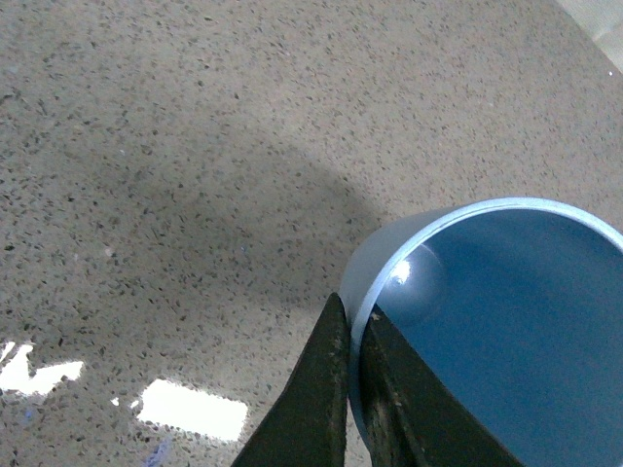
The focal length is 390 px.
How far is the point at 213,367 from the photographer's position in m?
0.18

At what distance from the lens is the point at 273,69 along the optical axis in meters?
0.21

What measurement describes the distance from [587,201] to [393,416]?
0.36m

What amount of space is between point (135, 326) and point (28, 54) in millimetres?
120

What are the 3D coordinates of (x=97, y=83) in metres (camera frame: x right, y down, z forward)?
(-0.093, -0.068, 0.168)

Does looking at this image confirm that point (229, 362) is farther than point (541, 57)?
No

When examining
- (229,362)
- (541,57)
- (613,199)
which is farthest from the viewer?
(613,199)

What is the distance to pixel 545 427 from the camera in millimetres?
115

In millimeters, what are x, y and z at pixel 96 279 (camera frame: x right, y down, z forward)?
(-89, 17, 161)

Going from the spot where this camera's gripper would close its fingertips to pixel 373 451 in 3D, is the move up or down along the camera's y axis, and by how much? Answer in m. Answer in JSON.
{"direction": "down", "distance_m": 0.021}

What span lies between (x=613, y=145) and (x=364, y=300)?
0.41m

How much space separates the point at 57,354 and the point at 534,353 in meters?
0.18

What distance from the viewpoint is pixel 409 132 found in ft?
0.81

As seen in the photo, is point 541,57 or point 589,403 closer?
point 589,403

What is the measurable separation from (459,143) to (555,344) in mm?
180

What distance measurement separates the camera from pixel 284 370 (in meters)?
0.20

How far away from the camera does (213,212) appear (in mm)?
186

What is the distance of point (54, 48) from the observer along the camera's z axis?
162 mm

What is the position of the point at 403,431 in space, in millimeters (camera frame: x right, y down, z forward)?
(14, 30, 60)

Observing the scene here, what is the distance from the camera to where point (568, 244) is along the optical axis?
101 millimetres

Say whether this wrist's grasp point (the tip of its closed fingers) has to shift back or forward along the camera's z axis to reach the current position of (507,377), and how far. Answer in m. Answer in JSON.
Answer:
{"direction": "forward", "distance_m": 0.031}

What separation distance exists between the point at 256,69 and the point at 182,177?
0.235ft

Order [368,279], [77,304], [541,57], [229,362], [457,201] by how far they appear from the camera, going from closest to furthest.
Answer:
[368,279], [77,304], [229,362], [457,201], [541,57]

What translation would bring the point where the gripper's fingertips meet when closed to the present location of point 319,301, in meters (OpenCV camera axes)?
(-0.004, 0.012, 0.107)

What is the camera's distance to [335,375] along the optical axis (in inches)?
2.80

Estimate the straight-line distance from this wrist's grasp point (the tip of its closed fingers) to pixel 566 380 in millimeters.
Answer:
74

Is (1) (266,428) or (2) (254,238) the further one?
(2) (254,238)
